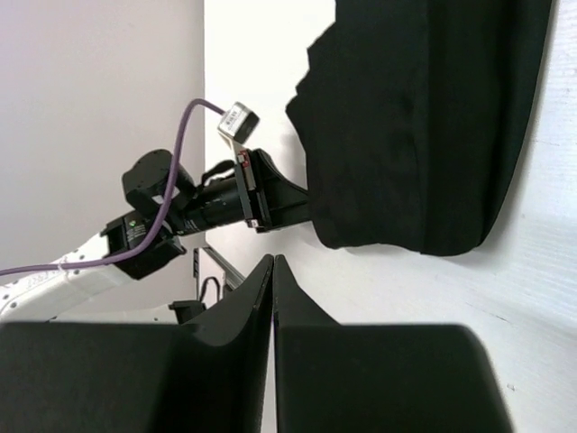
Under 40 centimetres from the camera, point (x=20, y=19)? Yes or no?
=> no
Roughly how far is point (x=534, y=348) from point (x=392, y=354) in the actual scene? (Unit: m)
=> 0.282 metres
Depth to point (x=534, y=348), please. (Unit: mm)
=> 247 millimetres
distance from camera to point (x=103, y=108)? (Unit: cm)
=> 79.5 centimetres
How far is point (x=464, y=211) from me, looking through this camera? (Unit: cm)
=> 26.0 centimetres
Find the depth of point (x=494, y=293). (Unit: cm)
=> 26.8 centimetres
